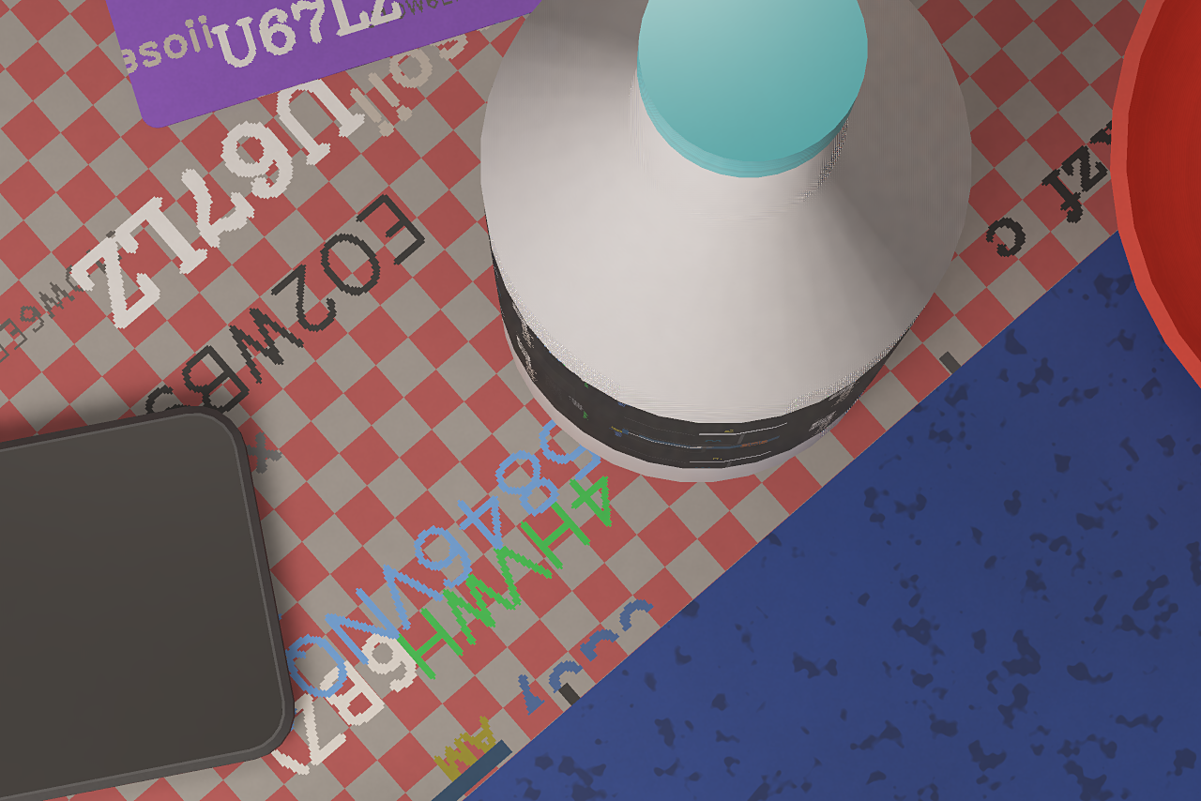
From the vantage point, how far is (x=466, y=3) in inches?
37.15

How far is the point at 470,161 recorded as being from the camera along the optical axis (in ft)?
3.09

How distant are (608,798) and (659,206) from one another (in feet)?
0.82

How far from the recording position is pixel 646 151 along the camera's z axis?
68.7cm

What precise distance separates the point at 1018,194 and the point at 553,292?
0.22 metres

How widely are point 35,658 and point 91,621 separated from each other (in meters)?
0.01

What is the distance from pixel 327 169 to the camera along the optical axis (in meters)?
0.94

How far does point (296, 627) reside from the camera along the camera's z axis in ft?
3.07

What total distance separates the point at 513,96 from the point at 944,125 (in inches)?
2.59

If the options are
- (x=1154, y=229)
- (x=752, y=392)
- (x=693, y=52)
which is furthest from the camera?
(x=1154, y=229)

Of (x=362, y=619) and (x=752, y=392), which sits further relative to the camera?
(x=362, y=619)

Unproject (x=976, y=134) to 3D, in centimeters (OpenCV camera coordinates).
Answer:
(7.2, -5.1, 94.3)

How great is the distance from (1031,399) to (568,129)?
9.30 inches

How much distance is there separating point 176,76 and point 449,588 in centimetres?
11.2

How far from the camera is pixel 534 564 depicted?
3.070ft

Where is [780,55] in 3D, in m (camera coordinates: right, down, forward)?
(0.023, -0.045, 0.640)

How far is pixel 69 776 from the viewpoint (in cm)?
92.4

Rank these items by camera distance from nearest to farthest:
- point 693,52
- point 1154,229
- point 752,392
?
point 693,52
point 752,392
point 1154,229

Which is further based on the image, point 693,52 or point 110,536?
point 110,536

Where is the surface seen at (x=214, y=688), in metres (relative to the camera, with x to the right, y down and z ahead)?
(-0.073, 0.055, 0.925)

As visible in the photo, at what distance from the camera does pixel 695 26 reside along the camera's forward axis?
0.64 meters

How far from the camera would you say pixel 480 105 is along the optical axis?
943 mm
